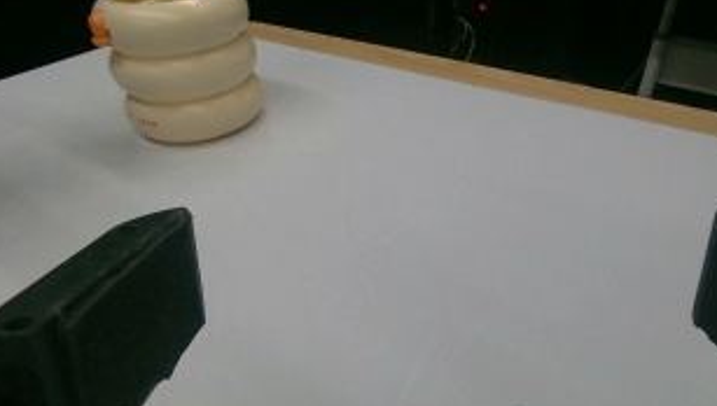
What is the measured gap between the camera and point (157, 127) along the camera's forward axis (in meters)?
0.373

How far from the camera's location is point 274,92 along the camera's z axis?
1.490 ft

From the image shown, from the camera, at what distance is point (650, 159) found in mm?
326

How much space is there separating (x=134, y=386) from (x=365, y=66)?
1.480ft

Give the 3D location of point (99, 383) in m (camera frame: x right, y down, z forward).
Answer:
(-0.031, 0.022, 0.064)

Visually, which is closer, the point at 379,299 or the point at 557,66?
the point at 379,299

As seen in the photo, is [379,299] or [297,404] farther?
[379,299]

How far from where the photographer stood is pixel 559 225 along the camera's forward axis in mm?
278

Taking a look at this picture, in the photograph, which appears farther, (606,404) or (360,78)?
(360,78)

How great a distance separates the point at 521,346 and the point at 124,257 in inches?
7.23

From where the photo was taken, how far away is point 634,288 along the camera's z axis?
23.4 cm

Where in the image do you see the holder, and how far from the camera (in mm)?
(185, 57), 349 mm

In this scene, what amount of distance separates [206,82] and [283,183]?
0.093 metres

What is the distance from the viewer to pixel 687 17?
1366 millimetres

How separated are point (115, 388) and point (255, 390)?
0.151m

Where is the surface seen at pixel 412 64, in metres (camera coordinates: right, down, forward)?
(0.059, -0.150, 0.548)

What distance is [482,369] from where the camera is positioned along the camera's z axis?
8.08 inches

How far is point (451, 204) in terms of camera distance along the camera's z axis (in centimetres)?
30.2
